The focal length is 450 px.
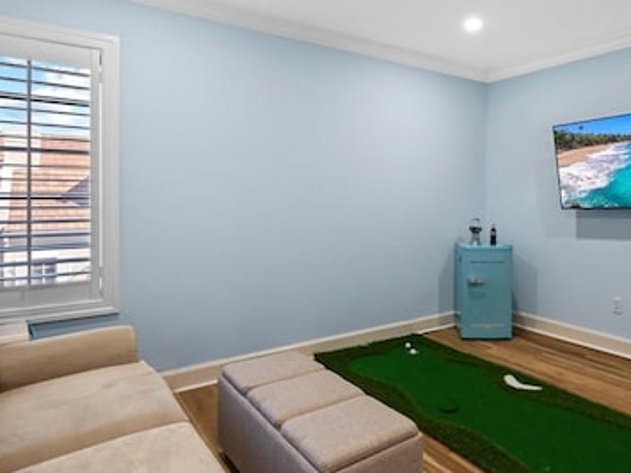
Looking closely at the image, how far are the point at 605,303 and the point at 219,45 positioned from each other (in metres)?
3.61

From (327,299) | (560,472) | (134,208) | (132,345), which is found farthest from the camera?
(327,299)

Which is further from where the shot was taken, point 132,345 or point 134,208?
point 134,208

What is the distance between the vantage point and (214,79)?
3215mm

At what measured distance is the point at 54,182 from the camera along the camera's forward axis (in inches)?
113

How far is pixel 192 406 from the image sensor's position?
3.07 metres

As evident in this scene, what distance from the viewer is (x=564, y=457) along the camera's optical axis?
6.96 feet

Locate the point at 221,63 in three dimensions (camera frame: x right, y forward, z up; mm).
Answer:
(-619, 3227, 1216)

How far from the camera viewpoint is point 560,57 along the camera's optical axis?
3.60m

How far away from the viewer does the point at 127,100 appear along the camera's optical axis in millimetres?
3004

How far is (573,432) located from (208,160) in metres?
2.81

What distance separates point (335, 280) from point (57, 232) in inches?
74.2

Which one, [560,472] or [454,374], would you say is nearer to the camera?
[560,472]

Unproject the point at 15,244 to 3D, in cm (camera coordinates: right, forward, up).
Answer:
(-158, 283, -2)

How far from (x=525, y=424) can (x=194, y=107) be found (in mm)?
2863

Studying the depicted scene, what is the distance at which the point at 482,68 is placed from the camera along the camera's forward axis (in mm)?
4258

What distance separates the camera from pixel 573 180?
11.4 feet

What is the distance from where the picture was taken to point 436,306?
14.2ft

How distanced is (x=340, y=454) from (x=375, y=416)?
0.25 meters

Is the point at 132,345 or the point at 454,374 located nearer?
the point at 132,345

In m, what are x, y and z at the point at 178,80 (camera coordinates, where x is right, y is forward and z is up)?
(-0.86, 3.12, 1.04)

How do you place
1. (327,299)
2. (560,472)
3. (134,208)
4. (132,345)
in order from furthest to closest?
(327,299)
(134,208)
(132,345)
(560,472)

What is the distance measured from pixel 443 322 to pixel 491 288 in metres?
0.65
